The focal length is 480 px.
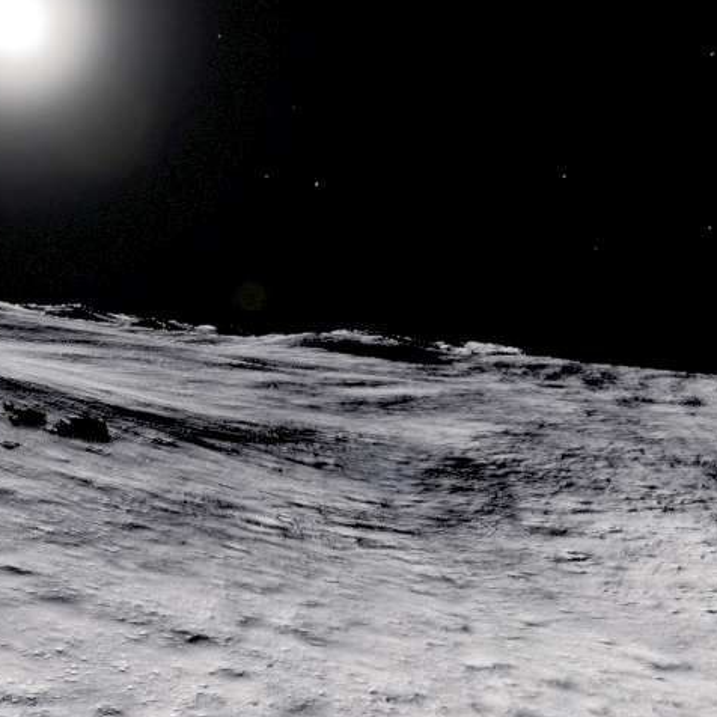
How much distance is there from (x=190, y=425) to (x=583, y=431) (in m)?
49.1

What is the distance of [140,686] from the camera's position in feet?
18.5

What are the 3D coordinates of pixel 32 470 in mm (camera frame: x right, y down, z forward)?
(-10077, 3554, 13844)

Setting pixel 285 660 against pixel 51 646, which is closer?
pixel 51 646

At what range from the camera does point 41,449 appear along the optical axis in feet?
54.0

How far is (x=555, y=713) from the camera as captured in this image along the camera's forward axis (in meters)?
8.24

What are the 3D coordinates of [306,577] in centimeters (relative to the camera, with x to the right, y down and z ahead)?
(-144, 594, 1259)

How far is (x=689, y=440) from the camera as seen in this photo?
60.8m

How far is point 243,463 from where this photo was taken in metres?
26.3

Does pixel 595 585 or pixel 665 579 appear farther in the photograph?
pixel 665 579

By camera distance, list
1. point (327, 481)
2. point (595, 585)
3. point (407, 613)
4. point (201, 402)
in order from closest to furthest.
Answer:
point (407, 613) → point (595, 585) → point (327, 481) → point (201, 402)

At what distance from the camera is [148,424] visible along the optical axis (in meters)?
28.0

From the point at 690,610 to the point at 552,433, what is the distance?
142 ft

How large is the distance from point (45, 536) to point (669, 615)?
1890cm

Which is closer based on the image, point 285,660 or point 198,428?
point 285,660

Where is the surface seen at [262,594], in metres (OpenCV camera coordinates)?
(-2.17, 5.32, 10.39)

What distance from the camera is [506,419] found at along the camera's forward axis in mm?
65448

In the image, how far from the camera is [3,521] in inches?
371

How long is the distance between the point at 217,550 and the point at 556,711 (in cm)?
823

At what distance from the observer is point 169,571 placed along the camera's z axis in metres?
9.88

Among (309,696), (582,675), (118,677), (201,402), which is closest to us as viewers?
(118,677)

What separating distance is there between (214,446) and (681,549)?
82.3 ft

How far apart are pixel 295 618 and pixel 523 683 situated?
14.6ft
